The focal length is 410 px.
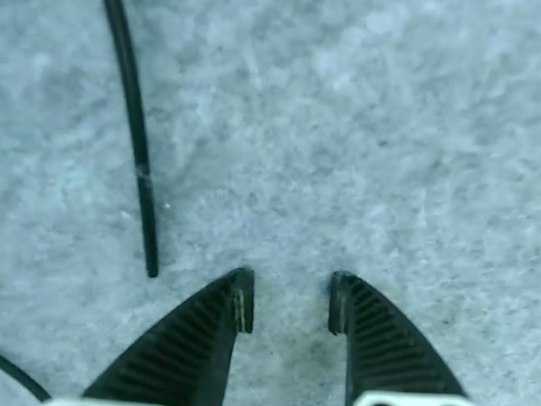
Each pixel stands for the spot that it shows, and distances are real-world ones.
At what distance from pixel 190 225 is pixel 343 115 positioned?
5.1 centimetres

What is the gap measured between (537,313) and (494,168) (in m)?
0.057

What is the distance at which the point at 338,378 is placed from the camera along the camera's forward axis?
0.472 ft

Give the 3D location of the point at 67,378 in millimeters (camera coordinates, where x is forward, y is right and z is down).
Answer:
(146, -71, 61)

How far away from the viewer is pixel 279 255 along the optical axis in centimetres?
11.9

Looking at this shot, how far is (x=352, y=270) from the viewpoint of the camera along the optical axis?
121 mm

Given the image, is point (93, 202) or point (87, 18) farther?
point (93, 202)

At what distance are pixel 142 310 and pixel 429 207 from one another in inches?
3.60

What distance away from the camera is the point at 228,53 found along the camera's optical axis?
9.1 cm

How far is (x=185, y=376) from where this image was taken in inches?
3.51

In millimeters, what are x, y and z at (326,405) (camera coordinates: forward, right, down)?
(151, 21, 75)

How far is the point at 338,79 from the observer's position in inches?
3.68

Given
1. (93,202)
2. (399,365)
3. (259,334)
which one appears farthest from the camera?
(259,334)

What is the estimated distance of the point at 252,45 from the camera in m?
0.090

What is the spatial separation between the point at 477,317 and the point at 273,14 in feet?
0.357

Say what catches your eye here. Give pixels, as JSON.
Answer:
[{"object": "black cable", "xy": [137, 132]}]

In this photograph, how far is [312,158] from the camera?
4.07 inches

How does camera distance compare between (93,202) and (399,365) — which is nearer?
(399,365)
